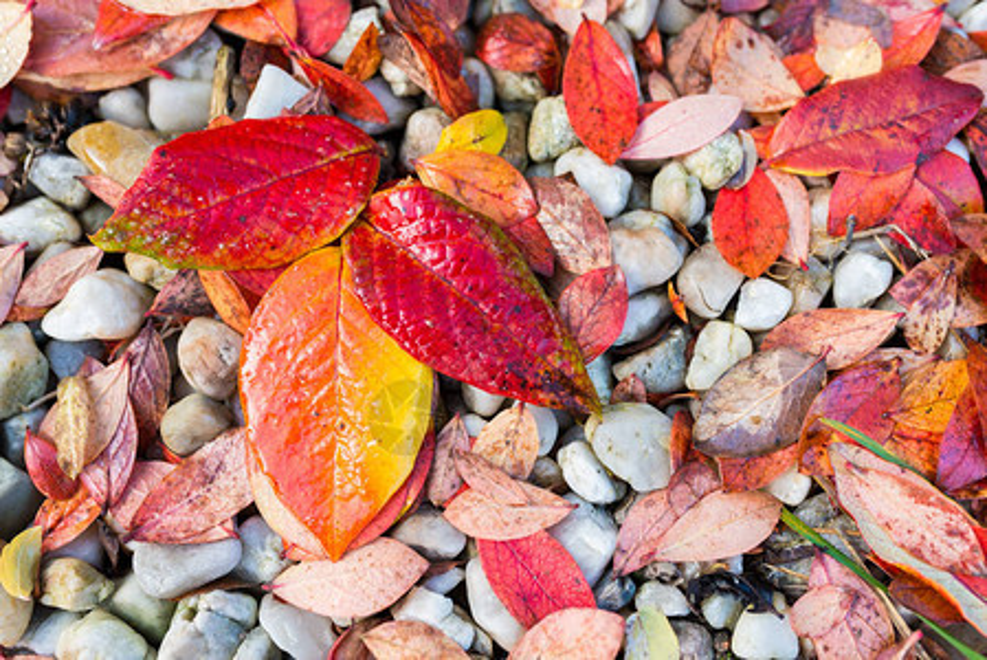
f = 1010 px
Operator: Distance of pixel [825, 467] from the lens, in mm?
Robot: 279 mm
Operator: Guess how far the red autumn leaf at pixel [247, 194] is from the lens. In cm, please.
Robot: 26.5 cm
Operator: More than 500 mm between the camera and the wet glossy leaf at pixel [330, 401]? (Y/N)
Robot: N
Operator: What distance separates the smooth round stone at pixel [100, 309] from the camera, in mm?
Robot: 297 mm
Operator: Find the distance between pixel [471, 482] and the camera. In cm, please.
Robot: 27.9 cm
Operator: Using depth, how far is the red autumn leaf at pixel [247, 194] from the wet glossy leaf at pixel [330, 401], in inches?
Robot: 2.3 in
